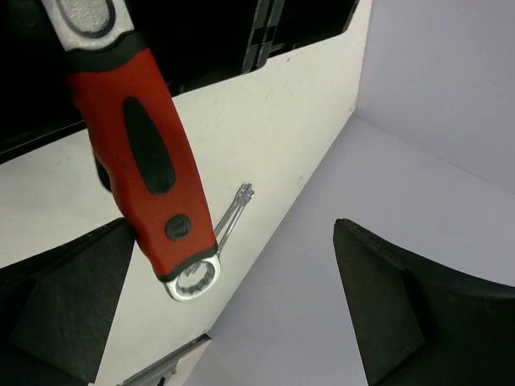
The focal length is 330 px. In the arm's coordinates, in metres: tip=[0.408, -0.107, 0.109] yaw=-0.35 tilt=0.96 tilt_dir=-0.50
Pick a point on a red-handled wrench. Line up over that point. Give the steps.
Red-handled wrench: at (122, 98)
Where the gripper would land: (76, 122)
Offset right in the image ≈ -0.005 m (as if seen from straight overhead; perspective puts the point's pixel right of the landing spot)
Offset up in the image ≈ 0.057 m
Image right, in the arm's axes = (cos(yaw), sin(yaw)) = (cos(-0.35), sin(-0.35)) = (0.939, -0.343)
Image up, in the arm's axes = (-sin(yaw), cos(yaw)) = (0.343, 0.939)
Move = offset right × image right + offset up × image up = -0.005 × (0.939, -0.343) + 0.057 × (0.343, 0.939) = (0.015, 0.055) m
New position = tip + move = (0.408, -0.107) + (0.015, 0.055) = (0.423, -0.052) m
Length of the move = √(0.015² + 0.055²) = 0.057 m
Lined up to begin with (within 0.02 m)? 0.057 ≥ 0.02, so no
